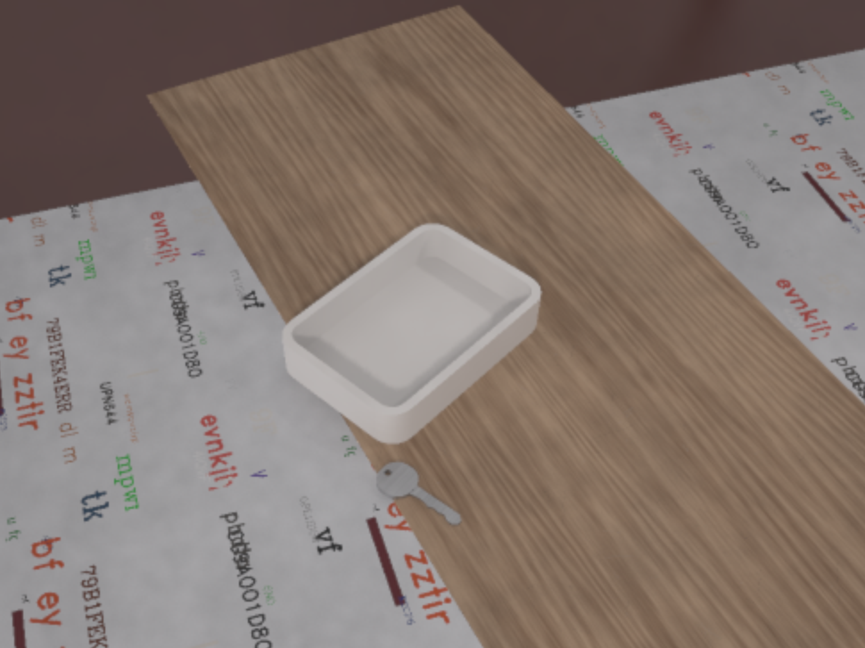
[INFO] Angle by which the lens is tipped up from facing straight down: 43°
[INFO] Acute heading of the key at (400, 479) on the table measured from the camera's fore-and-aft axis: 53°
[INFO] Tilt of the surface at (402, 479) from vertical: 90°
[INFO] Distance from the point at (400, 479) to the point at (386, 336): 11 centimeters
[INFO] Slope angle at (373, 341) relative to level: 0°
